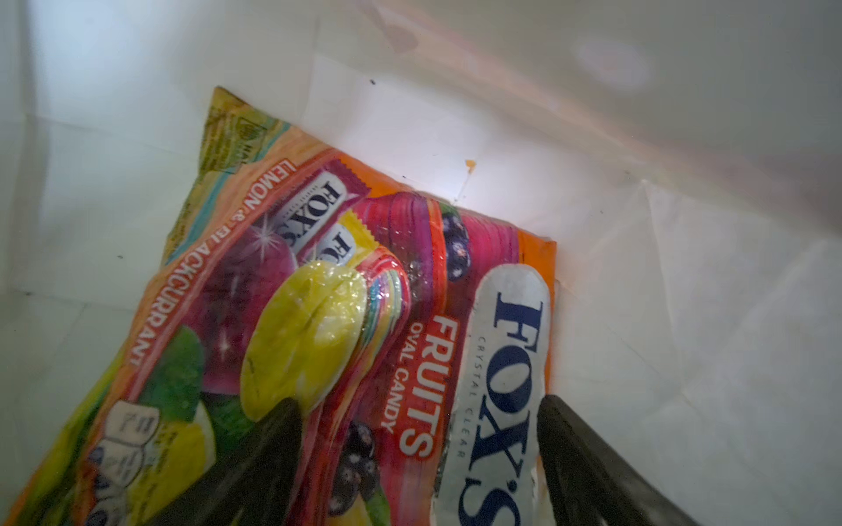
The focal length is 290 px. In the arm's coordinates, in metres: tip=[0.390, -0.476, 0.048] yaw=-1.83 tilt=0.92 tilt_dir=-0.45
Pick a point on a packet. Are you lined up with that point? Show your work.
Packet: pixel (337, 256)
Going straight down, the gripper lands at: (416, 417)
Error right in the image ~ -0.029 m
Error up in the image ~ 0.048 m
Image right, in the arm's axes = (cos(yaw), sin(yaw)) = (cos(-1.83), sin(-1.83)) = (-0.256, -0.967)
Image up, in the arm's axes = (-sin(yaw), cos(yaw)) = (0.967, -0.256)
Move = error right * image right + error up * image up = -0.029 * (-0.256, -0.967) + 0.048 * (0.967, -0.256) = (0.054, 0.016) m
New position = tip + move = (0.390, -0.476) + (0.054, 0.016) = (0.444, -0.460) m
Length of the move = sqrt(0.054**2 + 0.016**2) = 0.056 m
Lined up (within 0.02 m)? 0.056 >= 0.02, so no
